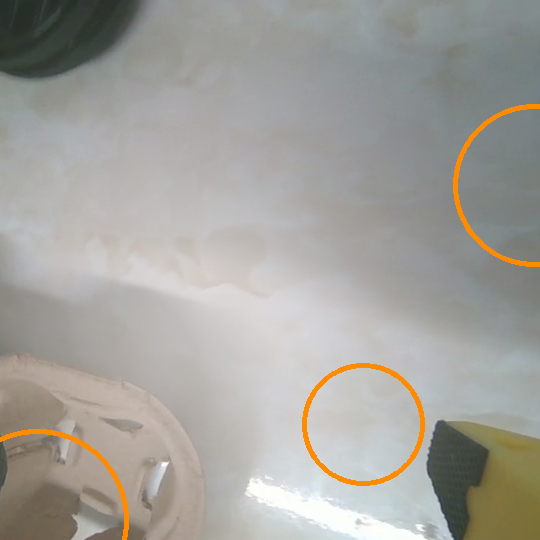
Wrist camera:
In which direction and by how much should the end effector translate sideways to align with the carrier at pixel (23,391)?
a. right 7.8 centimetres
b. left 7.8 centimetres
b
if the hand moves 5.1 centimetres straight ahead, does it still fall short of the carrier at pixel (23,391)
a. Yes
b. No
a
